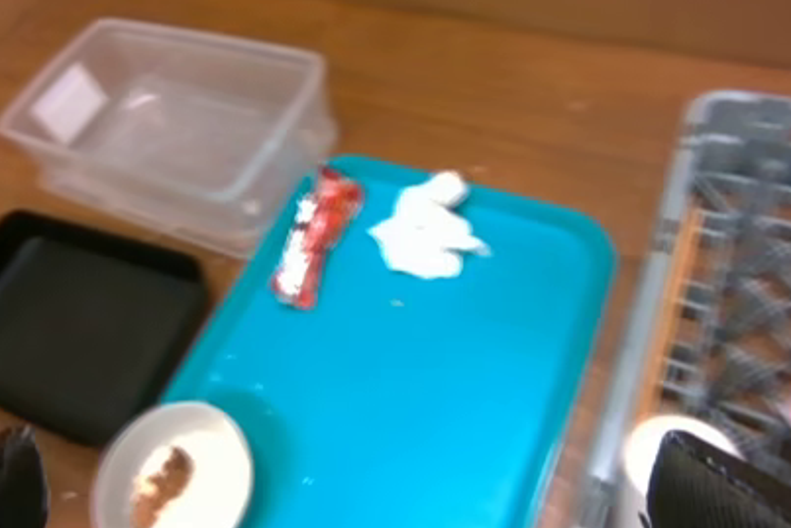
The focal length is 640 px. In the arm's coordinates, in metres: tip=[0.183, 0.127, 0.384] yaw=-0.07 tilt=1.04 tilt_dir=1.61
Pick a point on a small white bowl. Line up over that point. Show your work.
Small white bowl: at (177, 419)
Where the gripper would land: below the image
Error right in the image ≈ -0.205 m
Error up in the image ≈ 0.136 m
Image right, in the arm's axes = (cos(yaw), sin(yaw)) = (cos(-0.07), sin(-0.07)) = (0.998, -0.070)
Image up, in the arm's axes = (-sin(yaw), cos(yaw)) = (0.070, 0.998)
Move = error right * image right + error up * image up = -0.205 * (0.998, -0.070) + 0.136 * (0.070, 0.998) = (-0.195, 0.150) m
New position = tip + move = (0.183, 0.127) + (-0.195, 0.150) = (-0.012, 0.277) m
Distance to move = sqrt((-0.195)^2 + 0.150^2) = 0.246 m
Lined up to begin with (within 0.02 m)? 0.246 >= 0.02, so no
